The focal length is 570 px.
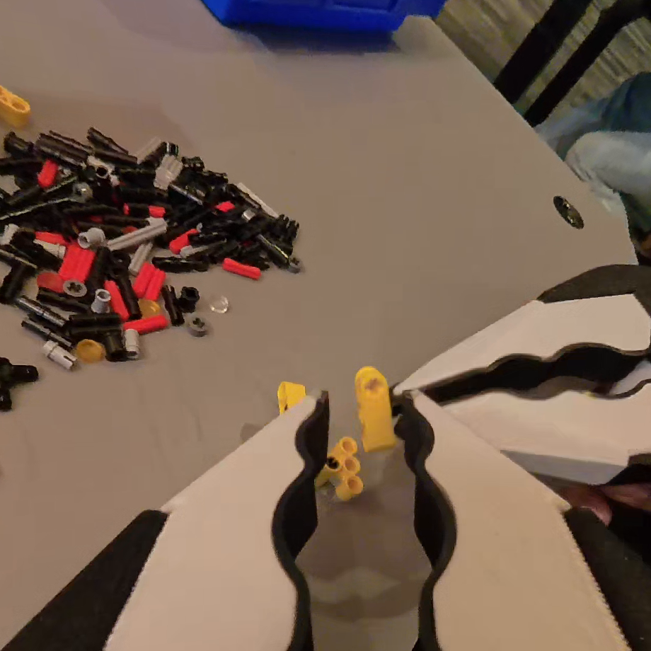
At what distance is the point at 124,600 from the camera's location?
0.07 metres

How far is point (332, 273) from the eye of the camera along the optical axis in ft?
0.97

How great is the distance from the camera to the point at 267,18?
0.40 meters

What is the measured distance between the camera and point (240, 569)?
0.08 meters

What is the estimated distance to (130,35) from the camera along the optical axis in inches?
13.06

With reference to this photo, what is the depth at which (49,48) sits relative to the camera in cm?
29.5
